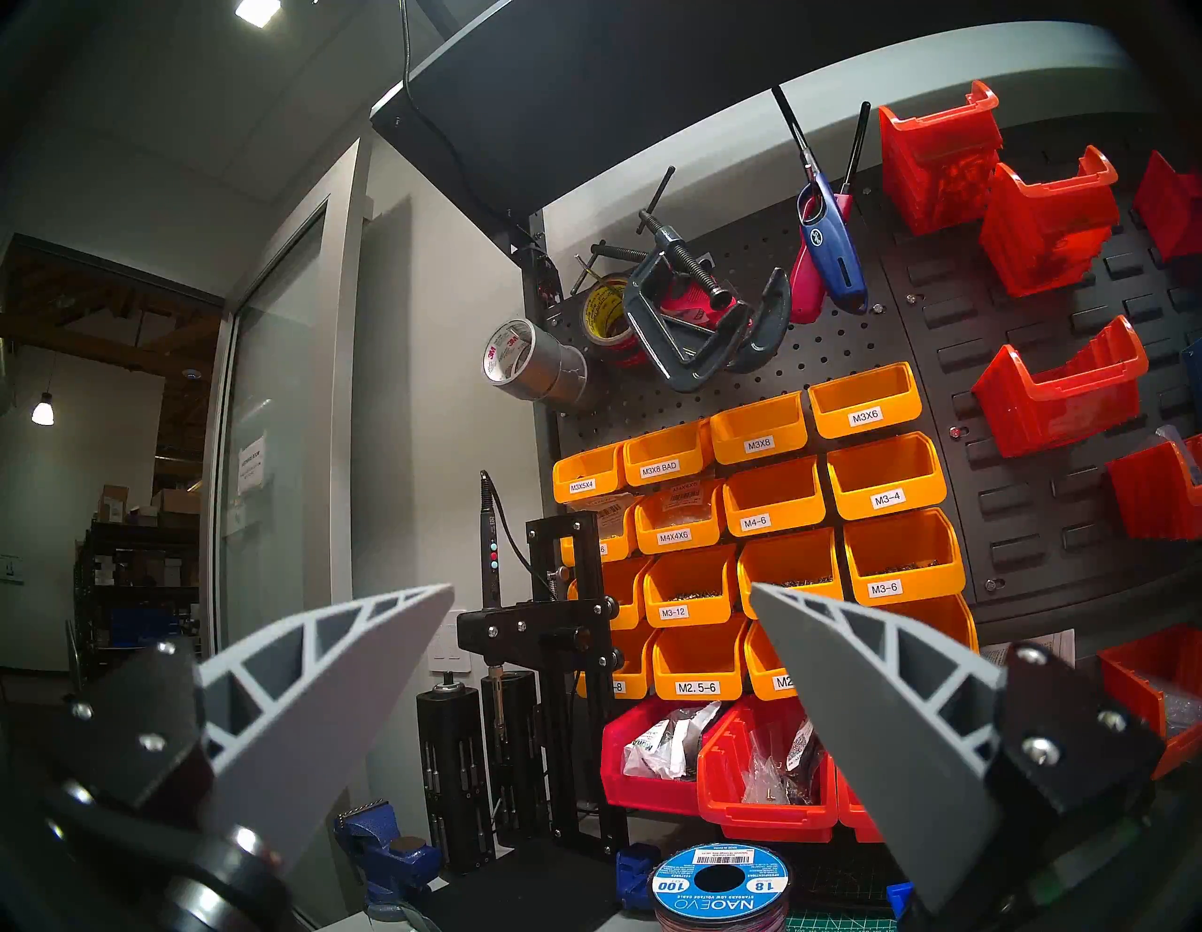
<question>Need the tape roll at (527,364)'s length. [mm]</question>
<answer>160 mm.</answer>
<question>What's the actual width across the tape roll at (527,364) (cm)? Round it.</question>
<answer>8 cm.</answer>
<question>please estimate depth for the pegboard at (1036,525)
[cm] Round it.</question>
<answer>36 cm.</answer>
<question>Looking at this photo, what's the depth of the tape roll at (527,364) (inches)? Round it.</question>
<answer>20 in.</answer>
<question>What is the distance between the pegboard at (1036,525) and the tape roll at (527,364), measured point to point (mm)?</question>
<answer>543 mm.</answer>
